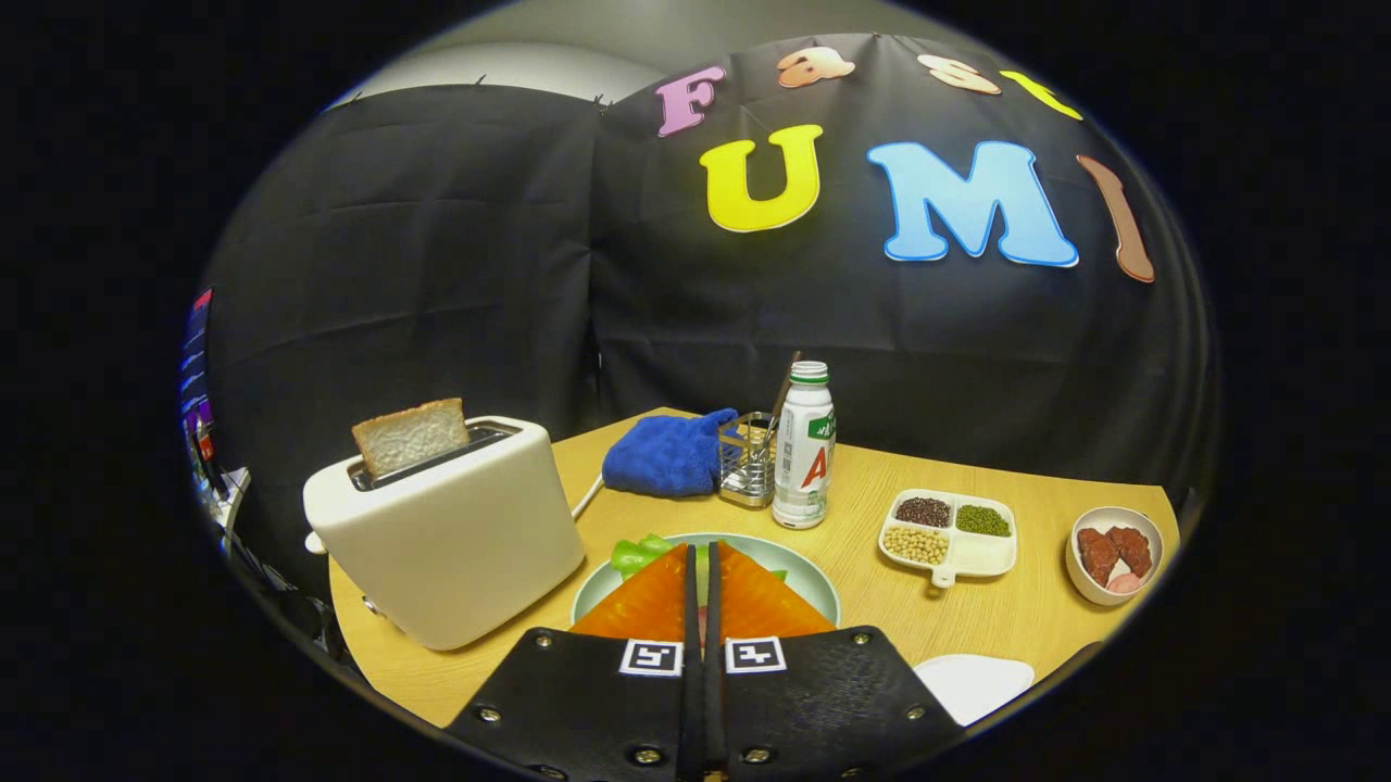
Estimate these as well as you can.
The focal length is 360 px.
farther target (the blue cloth at x=669, y=452, the pale green plate at x=813, y=582):
The blue cloth.
estimated width of the white bottle at x=805, y=446:
6 cm.
which nearer the white toaster at x=458, y=533 vs the white bottle at x=805, y=446:
The white toaster.
